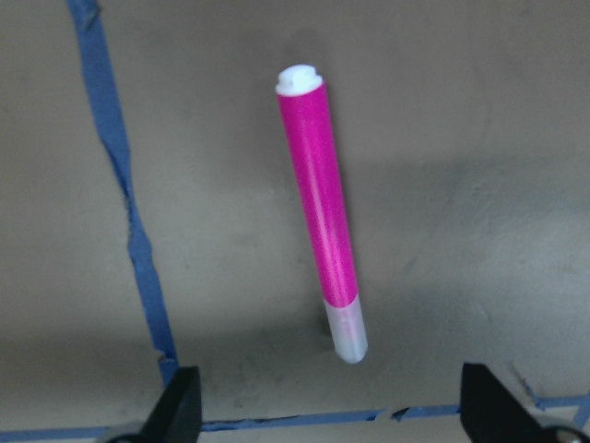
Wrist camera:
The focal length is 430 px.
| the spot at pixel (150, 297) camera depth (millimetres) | 179 |
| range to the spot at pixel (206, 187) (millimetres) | 155 |
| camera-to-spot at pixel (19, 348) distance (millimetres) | 188 |
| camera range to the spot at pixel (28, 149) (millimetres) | 142 |
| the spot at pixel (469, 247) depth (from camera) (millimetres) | 178 |
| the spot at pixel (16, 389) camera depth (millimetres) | 200 |
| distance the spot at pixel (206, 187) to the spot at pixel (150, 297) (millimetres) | 58 |
